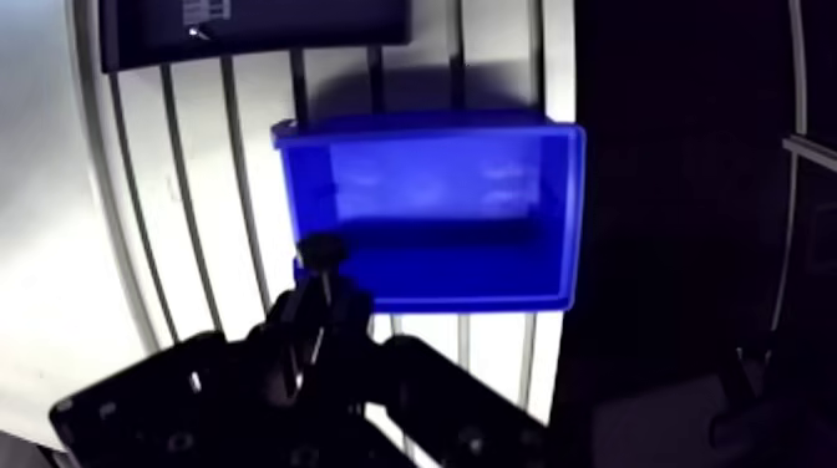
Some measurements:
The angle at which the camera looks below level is 67 deg.
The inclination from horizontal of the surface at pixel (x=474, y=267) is 86 deg.
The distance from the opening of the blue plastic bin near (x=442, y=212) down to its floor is 0.074m.
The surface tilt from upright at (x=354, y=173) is 90 deg.
